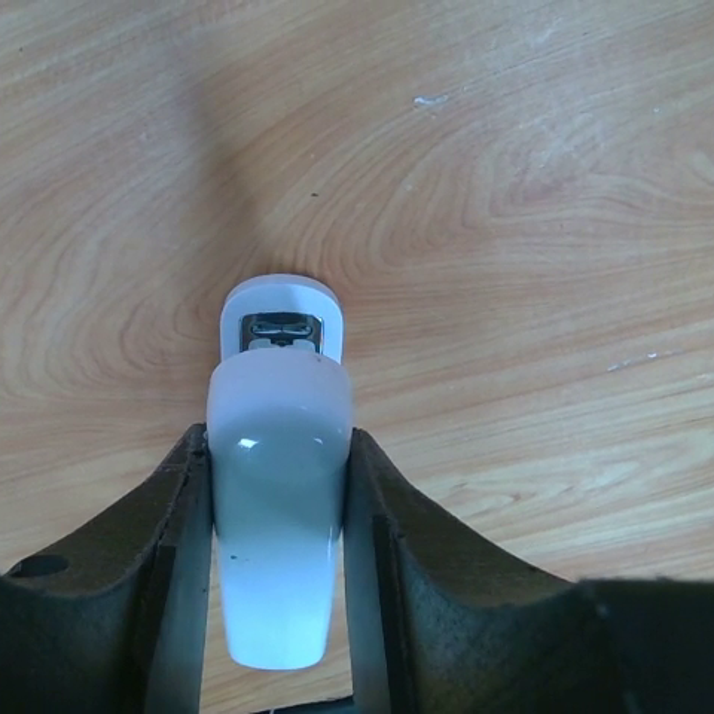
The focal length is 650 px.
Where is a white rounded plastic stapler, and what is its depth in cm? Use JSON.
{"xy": [281, 400], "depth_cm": 11.7}
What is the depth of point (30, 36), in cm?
13.2
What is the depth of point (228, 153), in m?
0.143
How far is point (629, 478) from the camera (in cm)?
18.8
